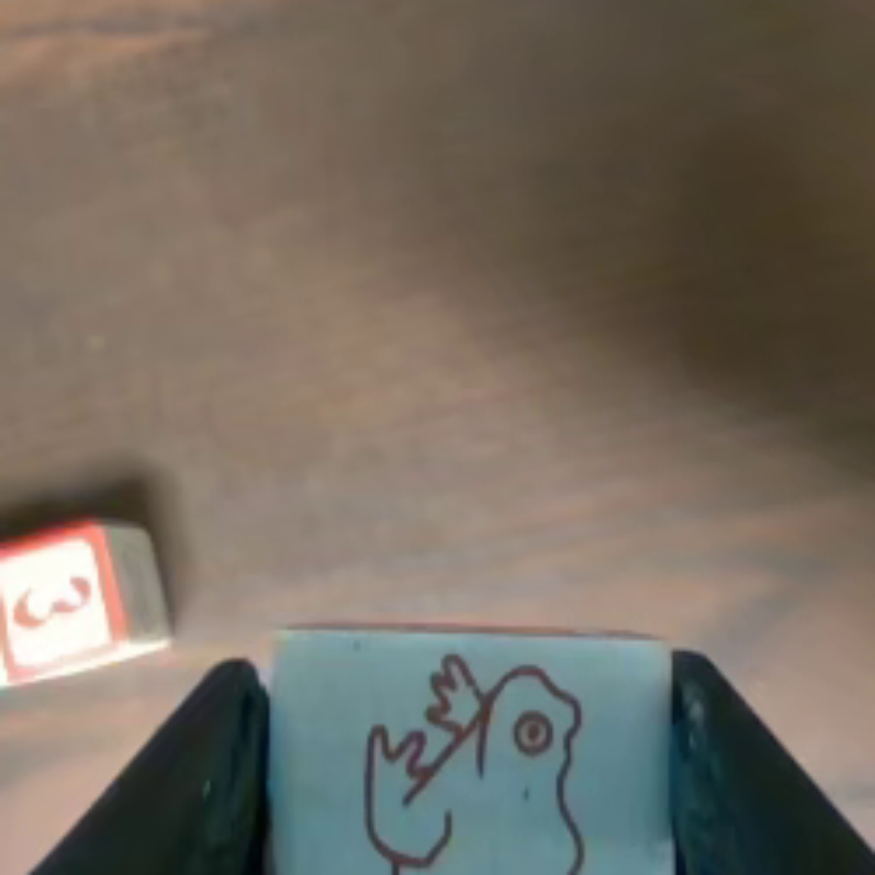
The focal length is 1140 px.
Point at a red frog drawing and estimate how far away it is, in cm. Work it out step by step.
Location: (474, 834)
Opposite edges: (365, 815), (572, 815)
Size in pixels = 572 - 365 = 207 px
Actual size: about 1.5 cm
Distance = focal length * actual size / size in pixels = 1140 * 1.5 / 207 = 8.3 cm
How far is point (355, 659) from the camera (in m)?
0.085
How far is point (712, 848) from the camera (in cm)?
7.4
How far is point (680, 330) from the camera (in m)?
0.283
